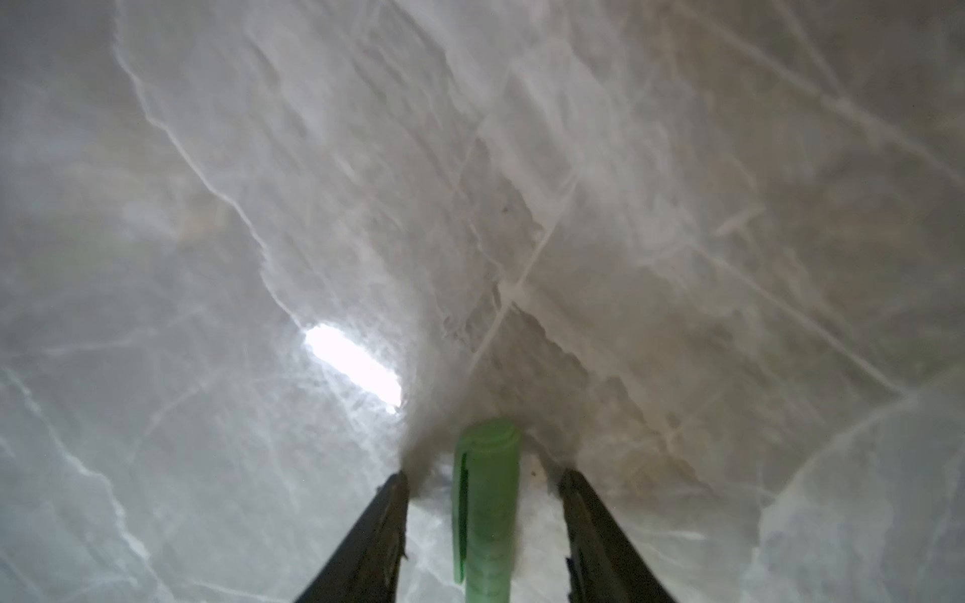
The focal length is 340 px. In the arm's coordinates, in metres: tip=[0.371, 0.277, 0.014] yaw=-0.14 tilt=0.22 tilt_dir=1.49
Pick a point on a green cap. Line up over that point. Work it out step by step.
Green cap: pixel (488, 523)
Spot straight below the gripper: (482, 493)
Gap right in the picture ≈ 0.002 m
Gap up in the picture ≈ -0.003 m
Picture right, in the arm's axes = (cos(yaw), sin(yaw)) = (cos(-0.14), sin(-0.14)) = (0.990, -0.140)
Picture up, in the arm's axes = (-sin(yaw), cos(yaw)) = (0.140, 0.990)
Move = gap right × picture right + gap up × picture up = 0.002 × (0.990, -0.140) + (-0.003) × (0.140, 0.990) = (0.002, -0.003) m
New position = tip + move = (0.371, 0.277) + (0.002, -0.003) = (0.373, 0.274) m
Distance to move = √(0.002² + (-0.003)²) = 0.004 m
Lined up to begin with (within 0.02 m)? 0.004 < 0.02, so yes
